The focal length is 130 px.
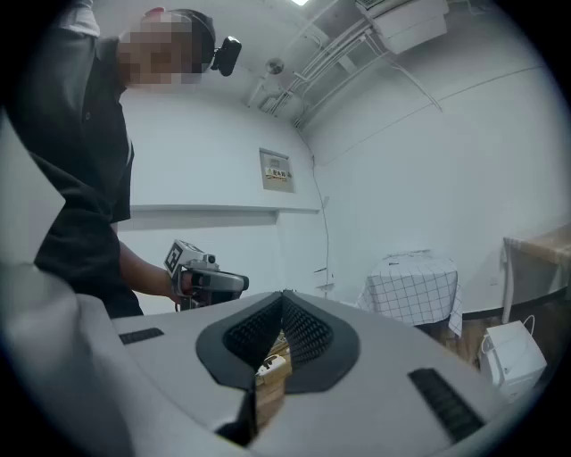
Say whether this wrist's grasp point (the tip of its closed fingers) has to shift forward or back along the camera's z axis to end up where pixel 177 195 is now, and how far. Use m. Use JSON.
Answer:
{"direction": "forward", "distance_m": 0.787}

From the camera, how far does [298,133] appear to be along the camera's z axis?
200.0 centimetres

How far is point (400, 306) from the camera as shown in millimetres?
684

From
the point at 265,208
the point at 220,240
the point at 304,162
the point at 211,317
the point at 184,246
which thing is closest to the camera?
the point at 211,317

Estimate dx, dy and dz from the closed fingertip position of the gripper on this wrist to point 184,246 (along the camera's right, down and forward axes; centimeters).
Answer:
(-19.9, -1.2, 12.7)

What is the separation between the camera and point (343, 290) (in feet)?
5.607

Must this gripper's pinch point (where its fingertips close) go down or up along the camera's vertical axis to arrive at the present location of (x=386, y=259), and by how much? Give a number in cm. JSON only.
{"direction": "down", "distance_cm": 26.5}

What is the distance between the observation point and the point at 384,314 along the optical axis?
75.9 centimetres

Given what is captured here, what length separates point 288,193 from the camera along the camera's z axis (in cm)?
158.4

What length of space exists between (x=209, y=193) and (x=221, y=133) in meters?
0.742

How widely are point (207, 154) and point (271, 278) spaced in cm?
140.9

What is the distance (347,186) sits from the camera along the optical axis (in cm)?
161.6

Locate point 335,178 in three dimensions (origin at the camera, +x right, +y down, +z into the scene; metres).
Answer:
(0.682, -0.667, 1.736)

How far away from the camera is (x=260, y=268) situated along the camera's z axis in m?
1.354

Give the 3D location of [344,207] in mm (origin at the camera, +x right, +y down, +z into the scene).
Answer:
(761, -248, 1667)

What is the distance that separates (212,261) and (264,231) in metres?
1.176

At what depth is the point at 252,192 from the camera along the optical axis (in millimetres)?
1309

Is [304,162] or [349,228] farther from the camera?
[304,162]

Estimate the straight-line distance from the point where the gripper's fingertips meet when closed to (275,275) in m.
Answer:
1.412

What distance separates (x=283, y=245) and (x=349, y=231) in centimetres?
86.5

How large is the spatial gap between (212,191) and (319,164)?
1.559 meters

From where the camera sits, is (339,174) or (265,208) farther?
(339,174)

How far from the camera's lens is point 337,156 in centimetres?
167.7

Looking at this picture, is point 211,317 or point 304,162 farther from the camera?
point 304,162

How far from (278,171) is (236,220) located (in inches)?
31.89

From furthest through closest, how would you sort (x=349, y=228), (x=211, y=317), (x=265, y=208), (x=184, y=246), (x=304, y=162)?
(x=304, y=162)
(x=349, y=228)
(x=265, y=208)
(x=184, y=246)
(x=211, y=317)

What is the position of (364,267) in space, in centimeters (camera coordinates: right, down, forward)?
(95.5, 49.9, 148.1)
